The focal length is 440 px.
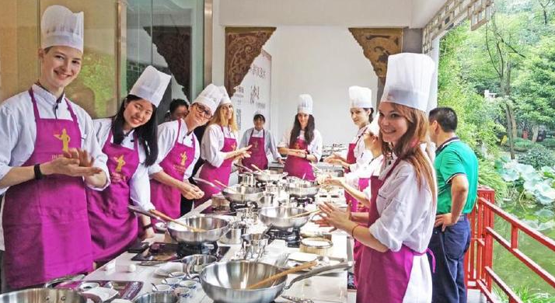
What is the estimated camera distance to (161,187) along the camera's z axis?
314 cm

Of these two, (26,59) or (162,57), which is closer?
(26,59)

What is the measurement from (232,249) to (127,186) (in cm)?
78

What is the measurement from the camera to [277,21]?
5710 mm

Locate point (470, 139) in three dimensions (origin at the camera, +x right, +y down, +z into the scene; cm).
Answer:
(320, -20, 726)

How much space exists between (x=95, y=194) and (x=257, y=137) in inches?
162

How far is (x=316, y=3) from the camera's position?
220 inches

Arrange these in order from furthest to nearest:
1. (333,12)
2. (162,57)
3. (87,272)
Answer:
1. (333,12)
2. (162,57)
3. (87,272)

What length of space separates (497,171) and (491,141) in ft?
2.07

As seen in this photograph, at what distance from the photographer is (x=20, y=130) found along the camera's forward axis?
1877 mm

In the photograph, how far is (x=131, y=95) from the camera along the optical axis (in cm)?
255

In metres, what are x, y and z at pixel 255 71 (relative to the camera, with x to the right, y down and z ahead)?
(-0.44, -1.61, 8.81)

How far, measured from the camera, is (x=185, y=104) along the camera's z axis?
4.48 meters

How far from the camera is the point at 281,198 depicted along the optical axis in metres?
3.51

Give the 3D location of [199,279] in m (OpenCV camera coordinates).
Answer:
(-0.26, 0.43, 1.50)

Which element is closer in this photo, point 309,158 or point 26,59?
point 26,59

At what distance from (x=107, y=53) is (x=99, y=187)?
151 centimetres

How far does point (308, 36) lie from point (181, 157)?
25.8ft

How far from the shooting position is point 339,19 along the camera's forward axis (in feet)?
18.3

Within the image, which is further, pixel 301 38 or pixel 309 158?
pixel 301 38

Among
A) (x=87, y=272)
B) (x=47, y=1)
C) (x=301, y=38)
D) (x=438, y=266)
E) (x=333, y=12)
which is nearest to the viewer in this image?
(x=87, y=272)

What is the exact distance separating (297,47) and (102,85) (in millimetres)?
7877

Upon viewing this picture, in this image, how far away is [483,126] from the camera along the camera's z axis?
24.6 ft
